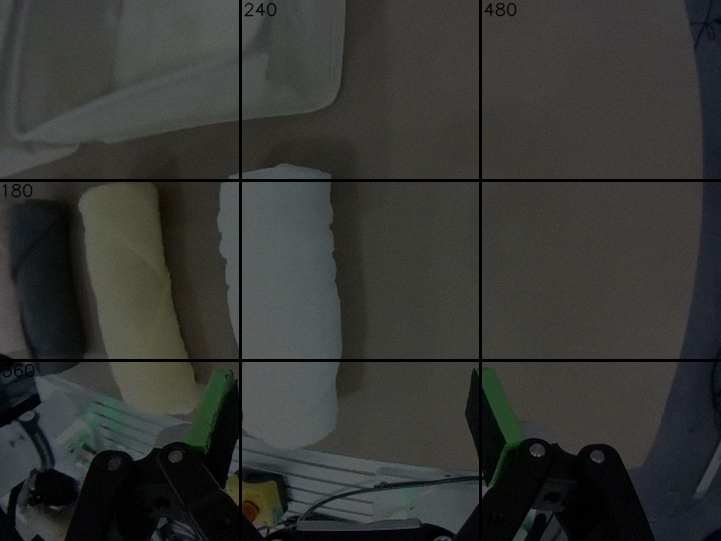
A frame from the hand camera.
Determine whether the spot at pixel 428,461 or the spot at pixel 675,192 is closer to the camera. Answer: the spot at pixel 675,192
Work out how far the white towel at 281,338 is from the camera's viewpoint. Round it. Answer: 27 cm
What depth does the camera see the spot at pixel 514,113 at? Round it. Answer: 27 cm
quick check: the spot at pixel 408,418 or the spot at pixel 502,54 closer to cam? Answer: the spot at pixel 502,54
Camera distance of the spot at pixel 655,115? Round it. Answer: 24 cm
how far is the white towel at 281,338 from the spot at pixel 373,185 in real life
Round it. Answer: 13 cm
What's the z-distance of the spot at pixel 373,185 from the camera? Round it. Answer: 31 cm
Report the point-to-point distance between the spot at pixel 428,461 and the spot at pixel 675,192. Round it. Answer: 31 cm
